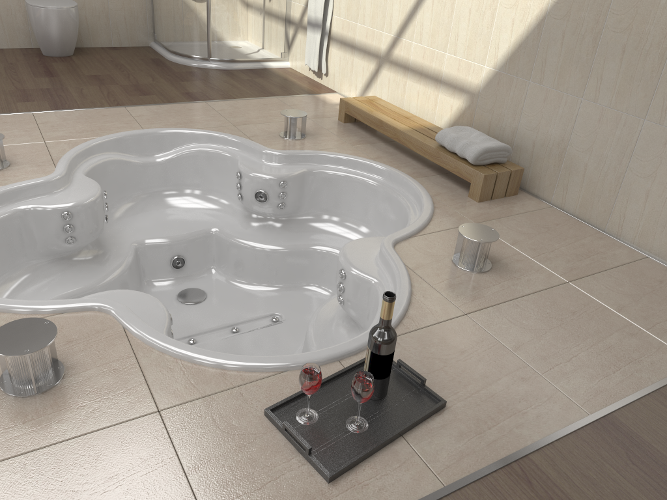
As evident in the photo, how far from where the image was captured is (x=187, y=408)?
143 centimetres

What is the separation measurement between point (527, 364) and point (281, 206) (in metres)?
1.62

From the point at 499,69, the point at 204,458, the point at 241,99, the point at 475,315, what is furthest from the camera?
the point at 241,99

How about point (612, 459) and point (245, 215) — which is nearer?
point (612, 459)

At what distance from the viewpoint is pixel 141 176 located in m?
3.11

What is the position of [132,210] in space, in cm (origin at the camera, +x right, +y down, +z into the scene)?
(-108, -21, 310)

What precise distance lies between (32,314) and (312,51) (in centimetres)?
313

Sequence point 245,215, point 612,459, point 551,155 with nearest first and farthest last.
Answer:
point 612,459 → point 551,155 → point 245,215

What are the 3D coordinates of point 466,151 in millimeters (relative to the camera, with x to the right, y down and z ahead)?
(623, -464, 2713)

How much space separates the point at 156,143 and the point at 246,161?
0.53 m

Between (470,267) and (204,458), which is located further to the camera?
(470,267)

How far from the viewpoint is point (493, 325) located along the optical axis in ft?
6.05

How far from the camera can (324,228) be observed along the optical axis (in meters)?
3.11

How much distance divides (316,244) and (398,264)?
99cm

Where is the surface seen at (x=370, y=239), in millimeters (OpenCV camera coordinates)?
(152, -44, 2382)

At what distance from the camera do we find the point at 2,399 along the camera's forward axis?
140 centimetres

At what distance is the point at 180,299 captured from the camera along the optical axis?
9.49ft

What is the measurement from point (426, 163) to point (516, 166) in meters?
0.50

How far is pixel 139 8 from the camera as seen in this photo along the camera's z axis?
190 inches

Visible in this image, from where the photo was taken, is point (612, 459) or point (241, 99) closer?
point (612, 459)

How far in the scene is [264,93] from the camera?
4004 millimetres

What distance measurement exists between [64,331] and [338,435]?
84 cm

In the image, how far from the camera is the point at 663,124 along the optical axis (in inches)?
87.6
